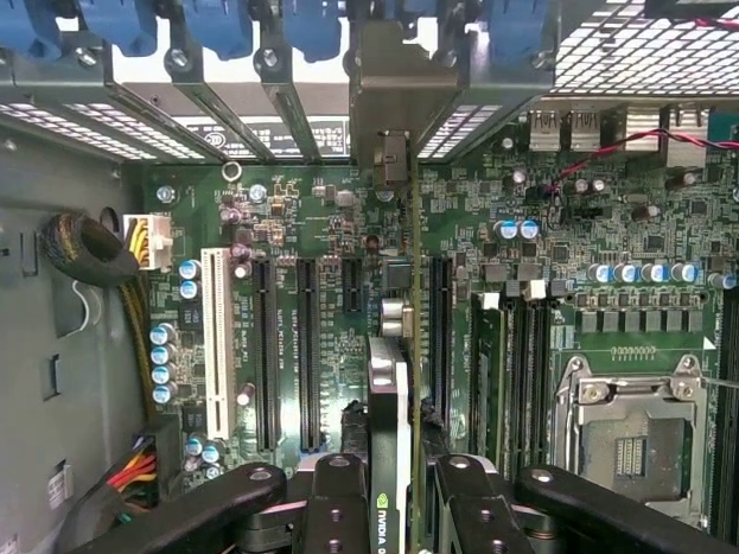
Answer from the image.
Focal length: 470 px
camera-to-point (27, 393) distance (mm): 147
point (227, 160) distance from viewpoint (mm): 208
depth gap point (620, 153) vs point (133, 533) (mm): 122
